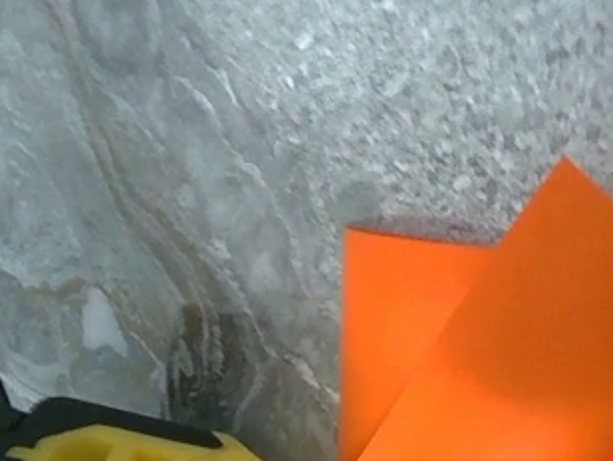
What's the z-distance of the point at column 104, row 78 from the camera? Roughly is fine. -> 19 centimetres
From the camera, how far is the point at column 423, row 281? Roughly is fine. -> 13 centimetres
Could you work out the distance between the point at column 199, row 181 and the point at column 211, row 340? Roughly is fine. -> 4 centimetres
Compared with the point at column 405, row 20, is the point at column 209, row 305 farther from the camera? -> Yes
